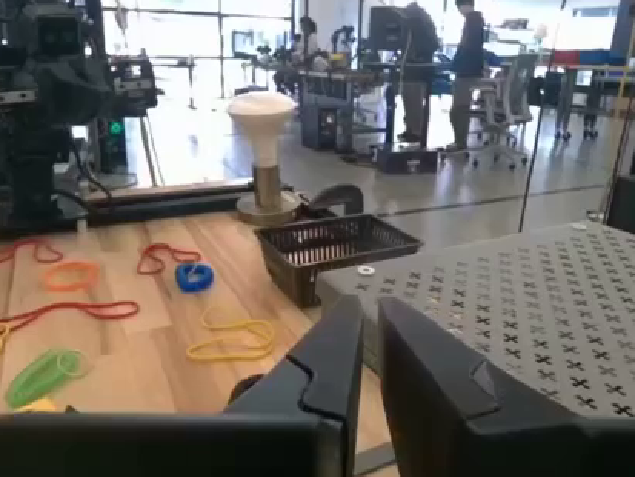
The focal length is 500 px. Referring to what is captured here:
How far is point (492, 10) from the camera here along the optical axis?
14.299 feet

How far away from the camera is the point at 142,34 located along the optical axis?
4.164 metres

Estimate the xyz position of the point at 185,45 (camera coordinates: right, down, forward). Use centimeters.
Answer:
(-114.4, -167.4, 430.7)

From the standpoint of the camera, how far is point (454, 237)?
3066 millimetres

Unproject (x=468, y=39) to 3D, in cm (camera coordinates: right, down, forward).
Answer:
(131.9, -174.1, 427.2)

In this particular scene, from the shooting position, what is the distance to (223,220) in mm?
738

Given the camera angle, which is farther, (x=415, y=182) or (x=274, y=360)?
(x=415, y=182)

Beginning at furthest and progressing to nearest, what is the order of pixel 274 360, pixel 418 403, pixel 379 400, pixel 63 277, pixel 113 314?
pixel 63 277, pixel 113 314, pixel 274 360, pixel 379 400, pixel 418 403

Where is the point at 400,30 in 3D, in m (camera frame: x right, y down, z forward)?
(0.633, -1.585, 3.735)

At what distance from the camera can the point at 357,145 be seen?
4.849 metres

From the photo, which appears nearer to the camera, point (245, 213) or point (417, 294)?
point (417, 294)

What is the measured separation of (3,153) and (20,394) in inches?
14.87

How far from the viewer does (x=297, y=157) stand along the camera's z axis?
16.238ft

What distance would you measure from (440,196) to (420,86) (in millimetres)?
992

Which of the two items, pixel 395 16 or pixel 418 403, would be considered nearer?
pixel 418 403

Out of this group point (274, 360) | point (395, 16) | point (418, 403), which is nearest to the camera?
point (418, 403)

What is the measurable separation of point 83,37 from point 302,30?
4237 millimetres

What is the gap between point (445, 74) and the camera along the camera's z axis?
176.28 inches

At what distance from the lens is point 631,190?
218.6 centimetres

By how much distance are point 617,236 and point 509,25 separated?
4658 millimetres

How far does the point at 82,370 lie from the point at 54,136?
368 mm

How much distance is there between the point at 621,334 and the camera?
0.669 ft

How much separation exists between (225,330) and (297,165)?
4289 mm
